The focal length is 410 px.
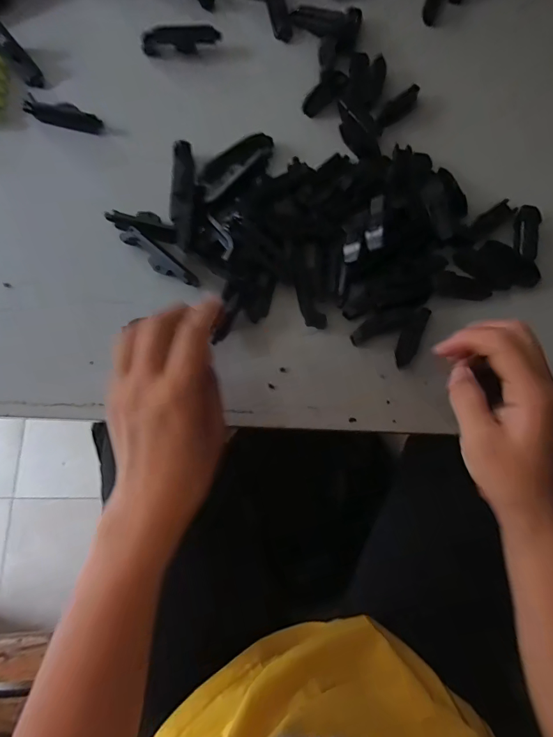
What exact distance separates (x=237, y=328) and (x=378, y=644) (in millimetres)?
301

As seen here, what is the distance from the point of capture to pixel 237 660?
375 mm

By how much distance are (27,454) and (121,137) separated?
0.72 meters

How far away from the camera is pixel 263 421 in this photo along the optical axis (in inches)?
12.45

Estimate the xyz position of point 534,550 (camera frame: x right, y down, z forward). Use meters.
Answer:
(0.153, 0.108, 0.243)

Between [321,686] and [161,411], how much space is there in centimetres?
28.8

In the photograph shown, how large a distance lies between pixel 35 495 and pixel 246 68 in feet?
2.76

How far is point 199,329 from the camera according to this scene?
0.823 feet

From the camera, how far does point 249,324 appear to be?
33.9 centimetres

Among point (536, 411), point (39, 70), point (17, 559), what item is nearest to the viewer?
point (536, 411)

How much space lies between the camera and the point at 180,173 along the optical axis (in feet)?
1.19

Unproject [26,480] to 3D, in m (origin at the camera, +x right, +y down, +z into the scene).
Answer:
(-0.512, 0.230, 0.841)

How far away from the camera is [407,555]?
1.438ft

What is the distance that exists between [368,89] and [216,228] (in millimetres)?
210

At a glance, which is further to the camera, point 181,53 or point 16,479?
point 16,479

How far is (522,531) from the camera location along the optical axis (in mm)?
245

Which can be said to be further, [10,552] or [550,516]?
[10,552]

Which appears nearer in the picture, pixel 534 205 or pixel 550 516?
pixel 550 516

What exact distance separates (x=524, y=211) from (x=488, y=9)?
9.96 inches

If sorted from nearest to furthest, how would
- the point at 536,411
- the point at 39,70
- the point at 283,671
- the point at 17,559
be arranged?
1. the point at 536,411
2. the point at 283,671
3. the point at 39,70
4. the point at 17,559

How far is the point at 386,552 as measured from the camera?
17.54 inches

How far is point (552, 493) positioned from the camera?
243 millimetres

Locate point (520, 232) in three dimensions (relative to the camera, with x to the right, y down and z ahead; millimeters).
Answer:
(208, -116, 350)
